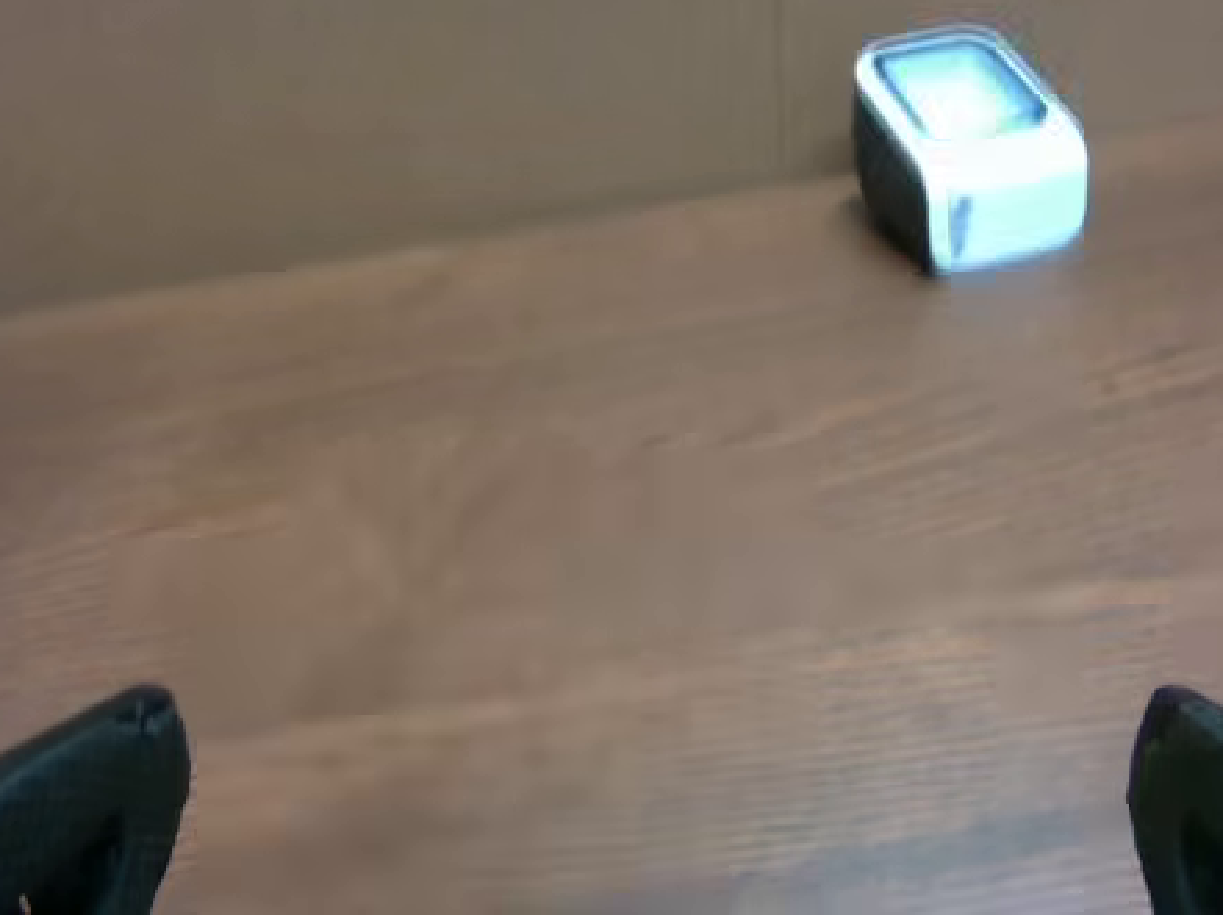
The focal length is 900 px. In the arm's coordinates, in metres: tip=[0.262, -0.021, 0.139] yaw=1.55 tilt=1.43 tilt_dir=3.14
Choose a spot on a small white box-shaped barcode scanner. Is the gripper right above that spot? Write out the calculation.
Small white box-shaped barcode scanner: at (963, 128)
Spot straight below the gripper: below the picture
Offset right in the picture ≈ 0.155 m
Offset up in the picture ≈ 0.403 m
Picture right, in the arm's axes = (cos(yaw), sin(yaw)) = (cos(1.55), sin(1.55)) = (0.021, 1.000)
Picture up, in the arm's axes = (-sin(yaw), cos(yaw)) = (-1.000, 0.021)
Move = offset right × picture right + offset up × picture up = 0.155 × (0.021, 1.000) + 0.403 × (-1.000, 0.021) = (-0.400, 0.163) m
Target = tip + move = (0.262, -0.021) + (-0.400, 0.163) = (-0.138, 0.142) m
Distance to move = √((-0.400)² + 0.163²) = 0.432 m
Lined up (within 0.02 m)? 0.432 ≥ 0.02, so no
